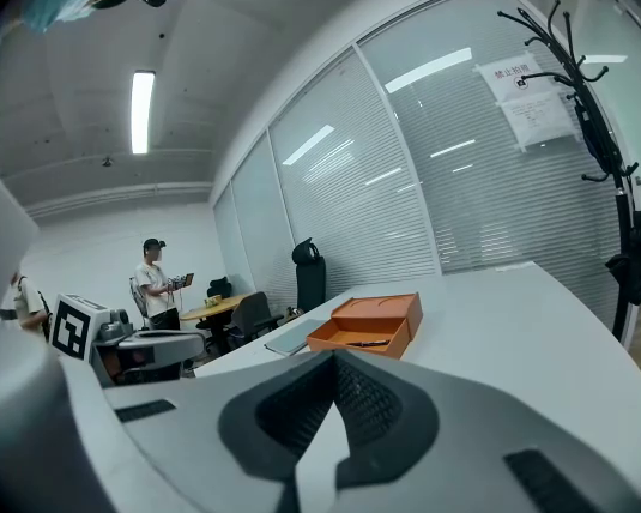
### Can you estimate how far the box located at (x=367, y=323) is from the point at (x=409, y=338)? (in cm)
12 cm.

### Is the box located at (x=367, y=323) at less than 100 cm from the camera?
Yes.

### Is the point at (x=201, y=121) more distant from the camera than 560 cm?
No.

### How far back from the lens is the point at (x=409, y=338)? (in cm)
39 cm.

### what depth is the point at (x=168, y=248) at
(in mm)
2669 mm.

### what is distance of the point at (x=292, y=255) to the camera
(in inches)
54 in.

